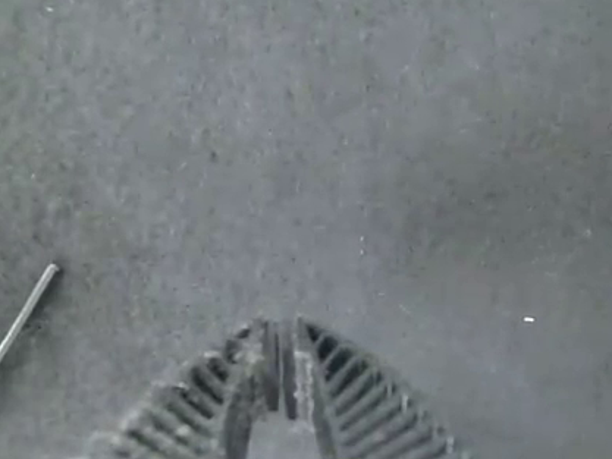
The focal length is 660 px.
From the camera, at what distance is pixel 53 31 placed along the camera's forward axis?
0.177 meters

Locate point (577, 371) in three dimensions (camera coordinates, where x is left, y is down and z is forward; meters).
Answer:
(-0.078, 0.041, 0.188)

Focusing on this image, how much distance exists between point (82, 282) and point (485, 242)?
0.110 meters

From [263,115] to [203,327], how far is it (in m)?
0.060

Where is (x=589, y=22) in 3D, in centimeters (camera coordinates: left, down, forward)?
(-7.7, -5.7, 18.2)

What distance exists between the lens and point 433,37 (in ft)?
0.593

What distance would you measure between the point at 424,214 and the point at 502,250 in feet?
0.080

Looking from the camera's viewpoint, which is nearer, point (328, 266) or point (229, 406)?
point (229, 406)

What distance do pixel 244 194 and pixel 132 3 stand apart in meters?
0.057

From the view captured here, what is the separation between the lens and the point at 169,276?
7.15 inches

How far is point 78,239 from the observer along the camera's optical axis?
18.0 centimetres

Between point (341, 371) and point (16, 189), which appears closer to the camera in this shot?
point (341, 371)

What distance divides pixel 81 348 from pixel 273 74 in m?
0.090

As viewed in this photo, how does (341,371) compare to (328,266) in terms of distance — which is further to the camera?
(328,266)

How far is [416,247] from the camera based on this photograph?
0.184 m

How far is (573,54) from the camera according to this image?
0.183m

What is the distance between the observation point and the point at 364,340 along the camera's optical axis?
0.606ft

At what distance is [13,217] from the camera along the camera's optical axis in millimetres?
179

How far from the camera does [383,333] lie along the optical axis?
18.5 cm

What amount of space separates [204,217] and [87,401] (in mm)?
59

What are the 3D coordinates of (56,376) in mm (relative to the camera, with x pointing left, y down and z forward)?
(67, 40, 182)
